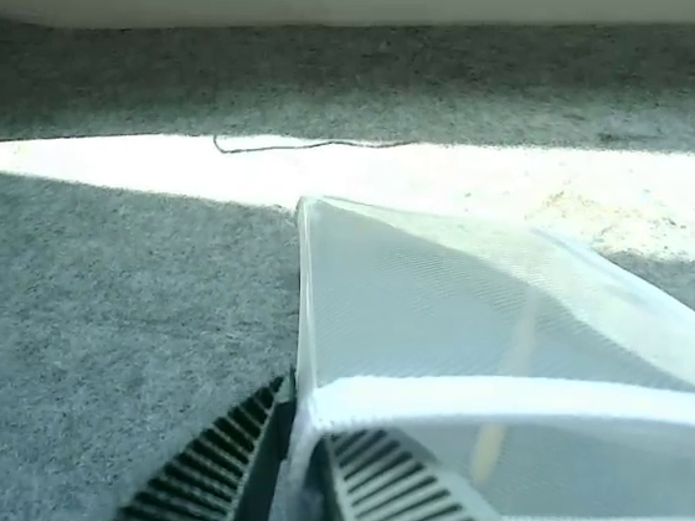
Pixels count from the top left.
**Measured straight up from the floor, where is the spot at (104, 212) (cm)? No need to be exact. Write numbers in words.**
Zero centimetres

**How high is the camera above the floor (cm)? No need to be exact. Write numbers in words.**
Twenty-four centimetres

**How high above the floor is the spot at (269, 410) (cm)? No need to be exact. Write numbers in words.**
Thirteen centimetres

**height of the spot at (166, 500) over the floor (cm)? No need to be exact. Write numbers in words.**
Fifteen centimetres

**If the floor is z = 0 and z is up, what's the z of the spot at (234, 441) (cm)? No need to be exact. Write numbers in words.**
Fourteen centimetres

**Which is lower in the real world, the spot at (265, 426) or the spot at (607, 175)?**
The spot at (607, 175)

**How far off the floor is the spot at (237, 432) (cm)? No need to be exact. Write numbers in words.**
Fourteen centimetres

